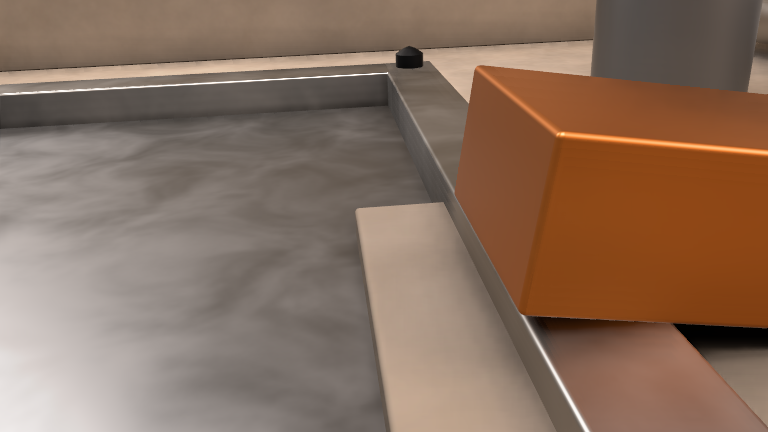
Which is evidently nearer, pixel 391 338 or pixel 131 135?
pixel 391 338

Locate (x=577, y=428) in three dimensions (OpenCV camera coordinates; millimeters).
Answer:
(43, 47, 152)

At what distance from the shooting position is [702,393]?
0.518ft

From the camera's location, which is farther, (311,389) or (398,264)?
(398,264)

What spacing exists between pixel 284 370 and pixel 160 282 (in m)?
0.09

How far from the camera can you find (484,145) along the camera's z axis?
8.73 inches

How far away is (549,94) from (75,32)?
748 mm

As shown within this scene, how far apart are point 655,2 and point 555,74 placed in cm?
30.2

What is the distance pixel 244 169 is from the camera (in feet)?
1.32

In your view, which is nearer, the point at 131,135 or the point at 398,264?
the point at 398,264

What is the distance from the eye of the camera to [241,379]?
0.699 ft

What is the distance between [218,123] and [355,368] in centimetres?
33.1

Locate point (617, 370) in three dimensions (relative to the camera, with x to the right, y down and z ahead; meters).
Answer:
(0.057, 0.038, 0.167)

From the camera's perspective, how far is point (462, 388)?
0.603ft

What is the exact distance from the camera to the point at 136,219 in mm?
338

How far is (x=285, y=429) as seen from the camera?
191 mm

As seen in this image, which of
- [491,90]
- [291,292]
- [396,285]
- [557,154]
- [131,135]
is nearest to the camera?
[557,154]

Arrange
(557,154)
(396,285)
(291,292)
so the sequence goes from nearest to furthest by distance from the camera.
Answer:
(557,154), (396,285), (291,292)

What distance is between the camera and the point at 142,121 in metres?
0.52

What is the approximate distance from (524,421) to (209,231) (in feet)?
0.64

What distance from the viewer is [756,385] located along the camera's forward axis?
18.0 centimetres

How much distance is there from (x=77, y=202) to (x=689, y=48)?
0.42m

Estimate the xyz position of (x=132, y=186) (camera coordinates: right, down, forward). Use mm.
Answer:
(-140, -16, 383)
